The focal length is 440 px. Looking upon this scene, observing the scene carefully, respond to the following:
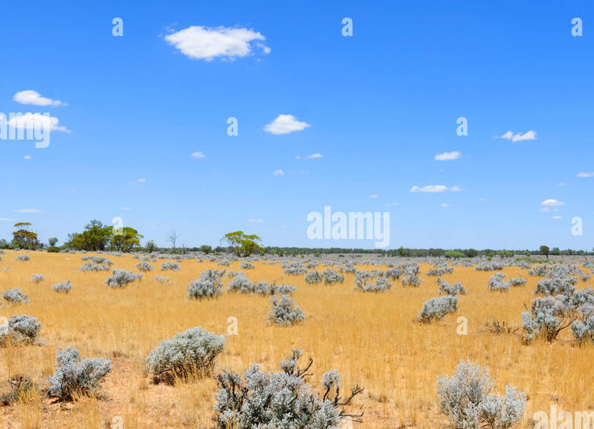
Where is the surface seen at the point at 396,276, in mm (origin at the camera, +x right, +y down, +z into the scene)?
(6569, 4107, 27995)

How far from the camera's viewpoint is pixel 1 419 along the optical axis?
6.22m

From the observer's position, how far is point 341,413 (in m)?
5.38

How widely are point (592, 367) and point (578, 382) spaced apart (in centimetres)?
115

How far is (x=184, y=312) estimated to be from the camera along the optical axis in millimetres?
14366

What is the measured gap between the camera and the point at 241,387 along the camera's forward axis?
5.91 meters

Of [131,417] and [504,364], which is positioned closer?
[131,417]

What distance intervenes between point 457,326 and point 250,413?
860 centimetres

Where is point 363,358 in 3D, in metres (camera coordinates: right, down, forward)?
(1.45, 3.13, 9.24)

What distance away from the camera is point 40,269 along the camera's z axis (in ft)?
99.1

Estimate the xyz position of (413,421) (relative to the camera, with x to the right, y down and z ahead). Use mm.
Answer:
(1687, 2989, 5958)

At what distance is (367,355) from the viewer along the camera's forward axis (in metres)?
9.48

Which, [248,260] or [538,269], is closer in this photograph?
[538,269]

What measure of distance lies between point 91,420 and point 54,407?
4.28 feet

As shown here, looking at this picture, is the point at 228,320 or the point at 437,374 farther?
the point at 228,320

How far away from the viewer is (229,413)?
556 centimetres

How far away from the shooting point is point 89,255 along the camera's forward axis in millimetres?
49650

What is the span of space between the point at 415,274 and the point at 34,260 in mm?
31132

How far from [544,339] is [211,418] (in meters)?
8.77

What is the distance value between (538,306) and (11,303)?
55.9 ft

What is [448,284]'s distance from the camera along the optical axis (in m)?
21.6

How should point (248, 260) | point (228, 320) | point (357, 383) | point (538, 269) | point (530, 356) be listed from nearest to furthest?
1. point (357, 383)
2. point (530, 356)
3. point (228, 320)
4. point (538, 269)
5. point (248, 260)

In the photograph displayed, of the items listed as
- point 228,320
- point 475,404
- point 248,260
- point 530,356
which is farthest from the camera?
point 248,260
